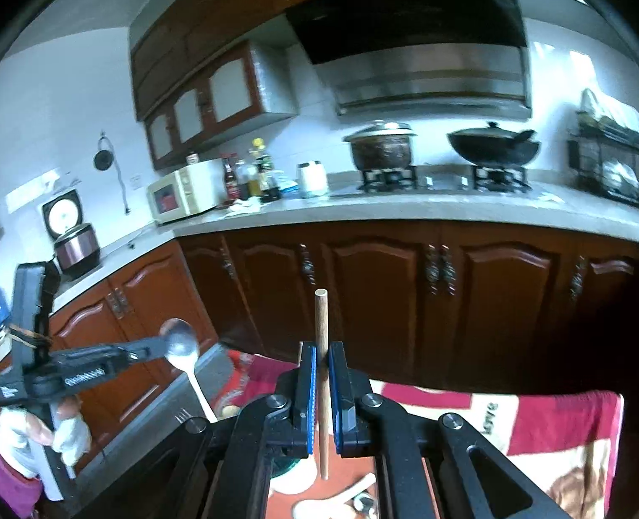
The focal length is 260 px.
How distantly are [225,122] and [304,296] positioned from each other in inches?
36.16

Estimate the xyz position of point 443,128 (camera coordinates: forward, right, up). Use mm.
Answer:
(919, 525, 576)

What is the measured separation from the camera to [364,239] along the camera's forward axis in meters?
0.724

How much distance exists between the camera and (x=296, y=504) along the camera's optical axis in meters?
0.256

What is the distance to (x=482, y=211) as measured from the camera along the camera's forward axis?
512mm

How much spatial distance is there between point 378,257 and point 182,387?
1.252 meters

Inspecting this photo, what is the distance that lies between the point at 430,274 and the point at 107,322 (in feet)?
4.191

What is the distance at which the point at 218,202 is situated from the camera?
1.394 meters

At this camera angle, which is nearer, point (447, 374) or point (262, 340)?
point (447, 374)

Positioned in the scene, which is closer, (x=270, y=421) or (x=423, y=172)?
(x=270, y=421)

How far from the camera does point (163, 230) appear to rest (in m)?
1.191

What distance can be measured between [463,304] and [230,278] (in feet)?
2.981

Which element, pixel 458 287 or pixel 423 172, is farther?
pixel 423 172

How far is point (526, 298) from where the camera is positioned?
53.7 cm

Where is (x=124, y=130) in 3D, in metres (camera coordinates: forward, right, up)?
(1.222, -1.308, 0.921)

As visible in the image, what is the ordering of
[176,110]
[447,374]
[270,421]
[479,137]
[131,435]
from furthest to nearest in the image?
[176,110] → [131,435] → [447,374] → [479,137] → [270,421]

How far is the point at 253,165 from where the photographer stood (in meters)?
1.166

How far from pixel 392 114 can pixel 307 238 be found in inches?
28.18

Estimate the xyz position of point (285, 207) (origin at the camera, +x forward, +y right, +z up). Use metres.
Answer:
(0.827, -0.109, 0.170)

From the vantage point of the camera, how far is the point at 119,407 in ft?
2.700

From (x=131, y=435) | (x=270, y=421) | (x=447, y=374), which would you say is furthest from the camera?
(x=131, y=435)

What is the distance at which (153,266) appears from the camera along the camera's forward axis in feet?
3.499

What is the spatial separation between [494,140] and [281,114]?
3.077 ft
